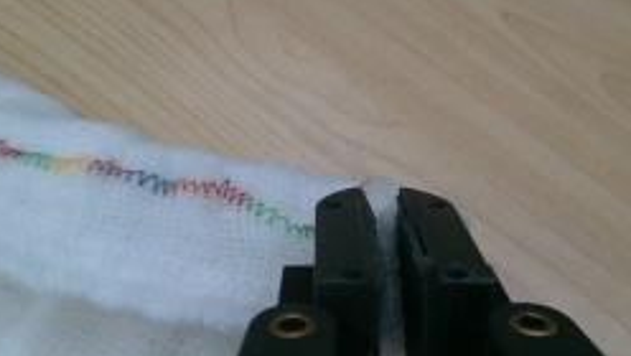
1. dist the surface at (179, 133) to the surface at (548, 189)?
Around 106 millimetres.
2. What distance is the surface at (108, 26) from the camera at?
Maybe 187 millimetres.
3. how about the surface at (522, 321), is it farther than 30 millimetres from the camera
Yes.
4. If you stretched a string from the surface at (108, 26) straight to the surface at (522, 321), how long would it be?
The distance is about 167 millimetres.
5. From where this photo was taken, how far away is the surface at (548, 189)?
Looks like 152 millimetres.
6. Out of the surface at (179, 133) and the surface at (31, 217), which one is the farther away?
Farther: the surface at (179, 133)
7. Distance of the surface at (505, 44) from camera < 400 millimetres?
Yes.
8. I want to know how far the surface at (334, 133) is from the camera.
The depth is 163 millimetres.
